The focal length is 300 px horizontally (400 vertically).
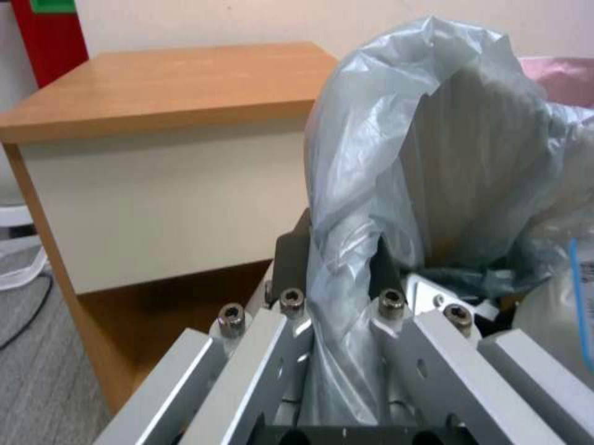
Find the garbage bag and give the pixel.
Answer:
[396, 161]

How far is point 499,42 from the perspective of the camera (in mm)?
119

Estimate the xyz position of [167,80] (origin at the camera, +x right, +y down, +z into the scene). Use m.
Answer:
(-0.162, -0.133, 0.377)

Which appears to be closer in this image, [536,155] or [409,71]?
[409,71]

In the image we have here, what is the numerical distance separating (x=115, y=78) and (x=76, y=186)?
0.14m

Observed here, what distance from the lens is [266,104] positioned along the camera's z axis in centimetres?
30.6

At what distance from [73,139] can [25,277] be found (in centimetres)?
71.2

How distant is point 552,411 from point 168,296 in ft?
2.23

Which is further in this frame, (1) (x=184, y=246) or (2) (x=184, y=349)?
(1) (x=184, y=246)

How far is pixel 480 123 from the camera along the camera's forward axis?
13.2 centimetres

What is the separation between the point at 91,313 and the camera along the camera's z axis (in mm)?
395

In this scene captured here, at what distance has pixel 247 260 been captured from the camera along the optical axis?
15.66 inches

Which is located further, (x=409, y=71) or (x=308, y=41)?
(x=308, y=41)

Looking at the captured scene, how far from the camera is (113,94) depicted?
1.108 feet

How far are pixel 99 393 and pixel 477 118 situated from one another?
2.306 ft

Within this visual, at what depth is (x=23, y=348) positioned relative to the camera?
0.64 meters

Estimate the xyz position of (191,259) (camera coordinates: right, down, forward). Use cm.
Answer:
(-13.2, 3.6, 37.8)

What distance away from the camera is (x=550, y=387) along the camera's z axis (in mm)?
66
